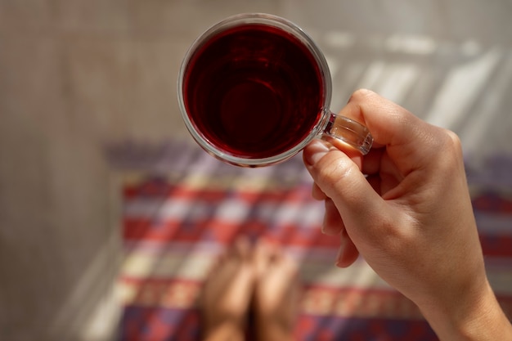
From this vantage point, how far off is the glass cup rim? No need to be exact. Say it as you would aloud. Thirty-seven centimetres
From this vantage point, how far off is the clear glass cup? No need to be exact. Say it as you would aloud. Thirty-nine centimetres
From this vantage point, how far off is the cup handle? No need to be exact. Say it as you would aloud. Thirty-seven centimetres
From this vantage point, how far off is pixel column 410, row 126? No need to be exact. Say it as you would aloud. Forty centimetres
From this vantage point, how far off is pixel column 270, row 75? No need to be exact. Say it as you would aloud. Thirty-eight centimetres
